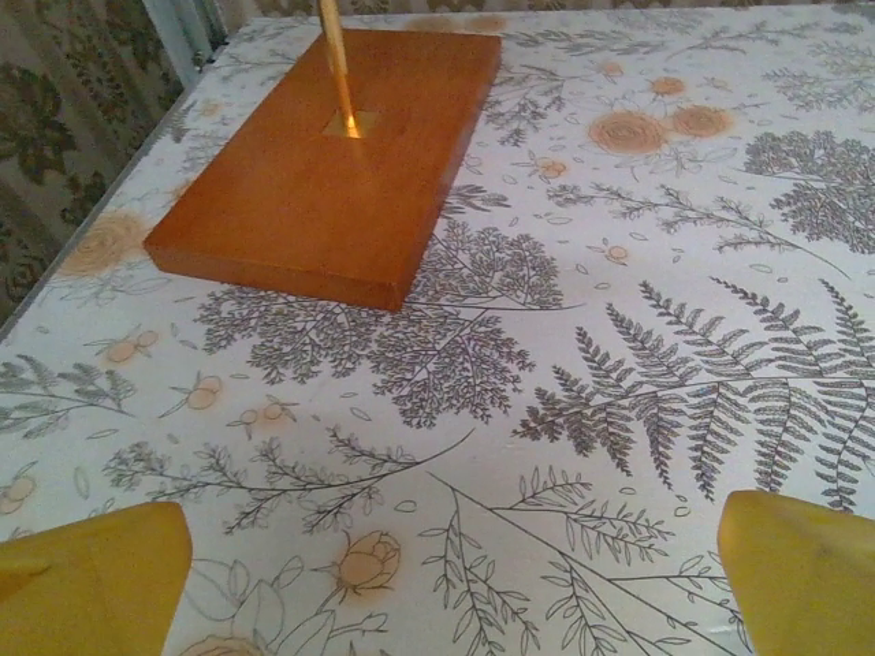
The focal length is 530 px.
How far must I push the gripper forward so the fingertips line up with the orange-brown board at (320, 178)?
Approximately 19.4 centimetres.
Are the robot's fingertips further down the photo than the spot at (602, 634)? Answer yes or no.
No.
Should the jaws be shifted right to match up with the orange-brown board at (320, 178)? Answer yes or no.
no
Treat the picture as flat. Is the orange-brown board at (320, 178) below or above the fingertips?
Above.
